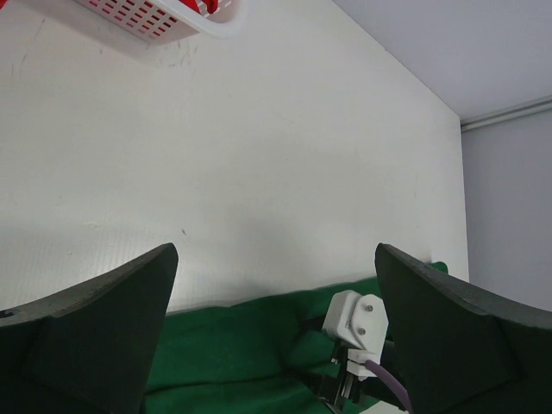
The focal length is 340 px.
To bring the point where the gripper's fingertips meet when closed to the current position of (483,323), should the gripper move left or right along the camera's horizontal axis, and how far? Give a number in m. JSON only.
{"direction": "right", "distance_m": 0.046}

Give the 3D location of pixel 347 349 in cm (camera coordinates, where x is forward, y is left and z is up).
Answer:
(27.4, -6.1, -10.6)

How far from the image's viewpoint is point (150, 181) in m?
0.323

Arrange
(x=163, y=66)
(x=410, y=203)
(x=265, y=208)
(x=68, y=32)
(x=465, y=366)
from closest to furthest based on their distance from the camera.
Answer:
(x=465, y=366) → (x=68, y=32) → (x=163, y=66) → (x=265, y=208) → (x=410, y=203)

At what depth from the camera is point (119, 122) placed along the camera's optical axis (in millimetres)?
308

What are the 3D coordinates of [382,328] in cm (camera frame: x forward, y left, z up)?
(26.8, -8.8, -8.7)

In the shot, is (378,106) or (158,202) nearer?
(158,202)

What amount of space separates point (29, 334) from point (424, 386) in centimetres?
10.2

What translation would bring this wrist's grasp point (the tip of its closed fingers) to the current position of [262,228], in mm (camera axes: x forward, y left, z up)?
(260, 11, 5)

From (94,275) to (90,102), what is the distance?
0.152m

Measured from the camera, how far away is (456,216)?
2.749ft

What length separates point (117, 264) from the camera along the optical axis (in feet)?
0.972

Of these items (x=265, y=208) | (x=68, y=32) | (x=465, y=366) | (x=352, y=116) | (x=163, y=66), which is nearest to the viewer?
(x=465, y=366)

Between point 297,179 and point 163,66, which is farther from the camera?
point 297,179

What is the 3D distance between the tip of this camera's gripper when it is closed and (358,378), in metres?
0.206

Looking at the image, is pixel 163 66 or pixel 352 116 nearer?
pixel 163 66

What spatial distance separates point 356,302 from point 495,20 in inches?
23.93

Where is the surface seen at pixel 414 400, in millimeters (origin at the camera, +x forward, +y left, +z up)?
(106, -45, -58)

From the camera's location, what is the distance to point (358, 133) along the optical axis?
56.9 cm

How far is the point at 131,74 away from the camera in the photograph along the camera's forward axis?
32.0 cm

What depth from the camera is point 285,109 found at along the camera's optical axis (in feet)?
1.493

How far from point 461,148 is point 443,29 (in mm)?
401

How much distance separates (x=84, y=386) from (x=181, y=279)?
0.849 feet

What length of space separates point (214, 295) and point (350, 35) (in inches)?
20.02

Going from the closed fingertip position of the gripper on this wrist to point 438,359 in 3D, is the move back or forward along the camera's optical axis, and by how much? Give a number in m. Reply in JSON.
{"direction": "back", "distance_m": 0.060}

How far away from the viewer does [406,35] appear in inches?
24.68

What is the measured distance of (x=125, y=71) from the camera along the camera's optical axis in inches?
12.45
